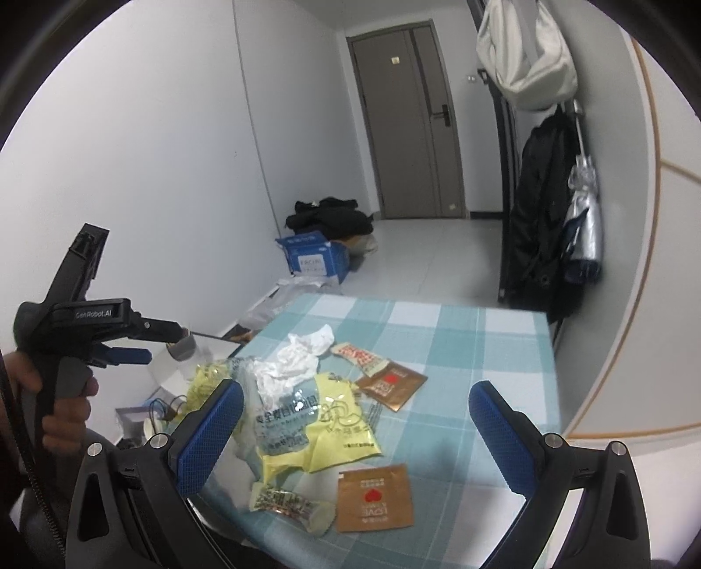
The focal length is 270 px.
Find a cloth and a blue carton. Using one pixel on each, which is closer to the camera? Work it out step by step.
Cloth: at (295, 364), depth ~ 32.1 cm
Blue carton: at (310, 254), depth ~ 140.4 cm
Comparison: 32.1 < 140.4
Closer to the camera: cloth
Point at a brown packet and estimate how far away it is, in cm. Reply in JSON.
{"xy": [373, 496], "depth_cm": 18.5}
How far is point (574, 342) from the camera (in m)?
0.44
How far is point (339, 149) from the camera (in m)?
1.90
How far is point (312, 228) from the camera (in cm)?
130.7
